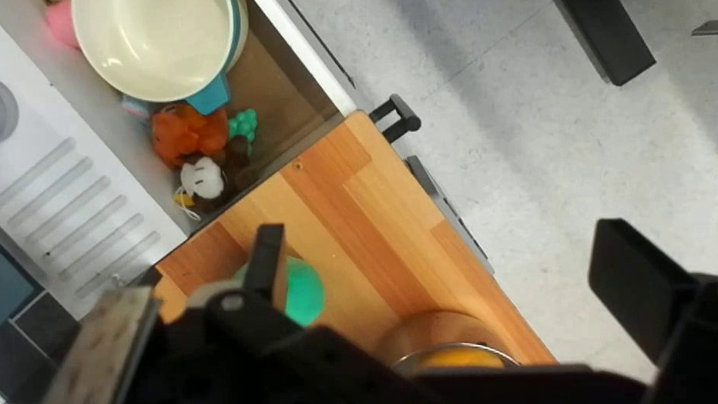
[INFO] pixel (471, 182) depth from viewpoint: 103cm
[INFO] Euclidean pixel (239, 48)–pixel (350, 385): 40cm
[INFO] pixel (239, 48)-to-pixel (551, 331) depth gap: 68cm
[INFO] direct distance pixel (249, 243)–pixel (625, 201): 84cm
[INFO] pixel (350, 385) depth (from camera): 9cm
[INFO] depth of pixel (249, 243): 43cm
[INFO] pixel (625, 201) camera distance: 104cm
[INFO] distance camera to pixel (26, 38): 40cm
